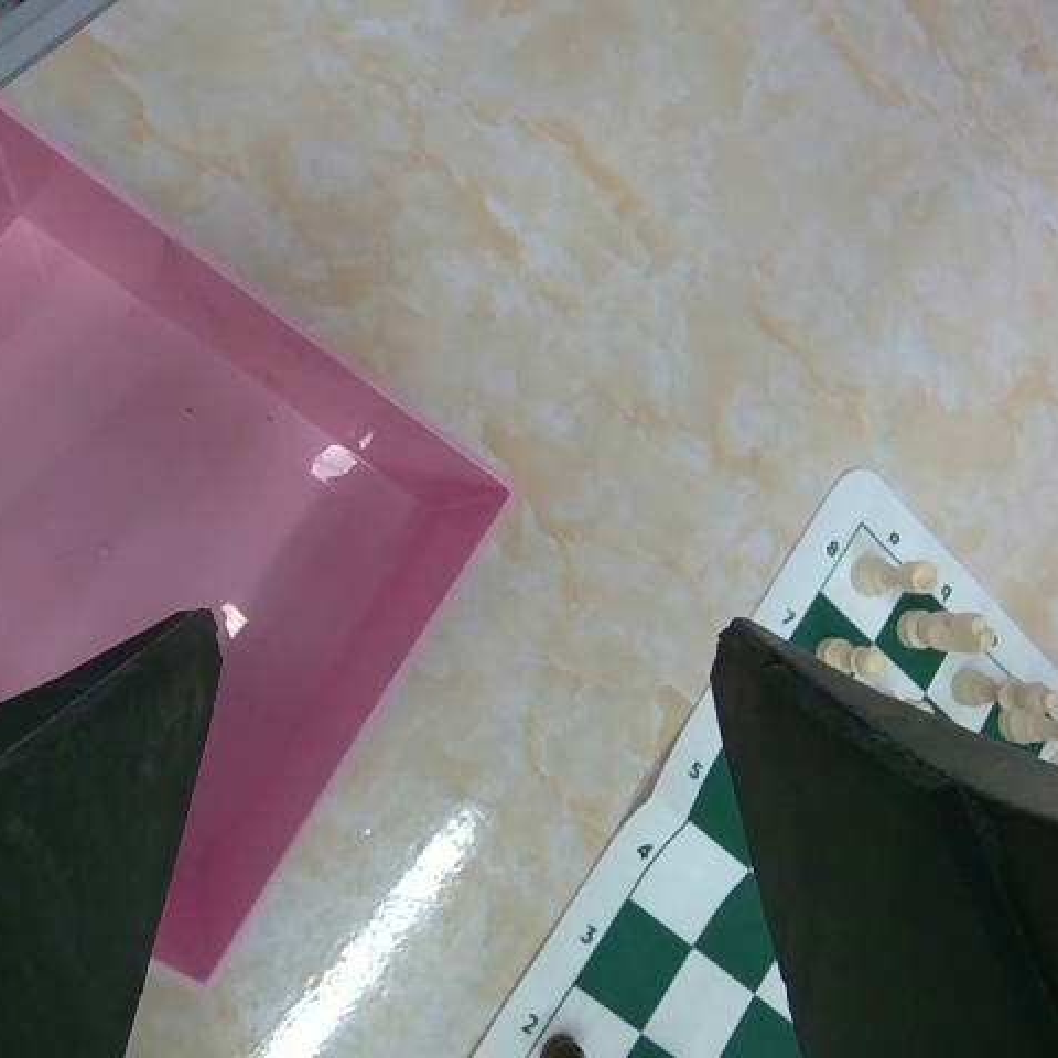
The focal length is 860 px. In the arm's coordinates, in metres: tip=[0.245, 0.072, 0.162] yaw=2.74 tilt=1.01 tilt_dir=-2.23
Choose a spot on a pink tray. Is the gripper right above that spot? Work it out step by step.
Pink tray: pixel (29, 435)
Where the gripper would land: (301, 625)
Gap right in the image ≈ -0.084 m
Gap up in the image ≈ 0.059 m
Image right, in the arm's axes = (cos(yaw), sin(yaw)) = (cos(2.74), sin(2.74)) = (-0.920, 0.391)
Image up, in the arm's axes = (-sin(yaw), cos(yaw)) = (-0.391, -0.920)
Move = gap right × image right + gap up × image up = -0.084 × (-0.920, 0.391) + 0.059 × (-0.391, -0.920) = (0.054, -0.087) m
Goal = tip + move = (0.245, 0.072) + (0.054, -0.087) = (0.299, -0.015) m
Length of the move = √(0.054² + (-0.087)²) = 0.102 m
Lined up (within 0.02 m)? 0.102 ≥ 0.02, so no
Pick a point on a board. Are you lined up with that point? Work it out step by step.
Board: pixel (655, 968)
Where the gripper would land: (301, 625)
Gap right in the image ≈ 0.137 m
Gap up in the image ≈ -0.132 m
Image right, in the arm's axes = (cos(yaw), sin(yaw)) = (cos(2.74), sin(2.74)) = (-0.920, 0.391)
Image up, in the arm's axes = (-sin(yaw), cos(yaw)) = (-0.391, -0.920)
Move = gap right × image right + gap up × image up = 0.137 × (-0.920, 0.391) + (-0.132) × (-0.391, -0.920) = (-0.074, 0.175) m
Goal = tip + move = (0.245, 0.072) + (-0.074, 0.175) = (0.171, 0.247) m
Length of the move = √((-0.074)² + 0.175²) = 0.190 m
Lined up (within 0.02 m)? 0.190 ≥ 0.02, so no
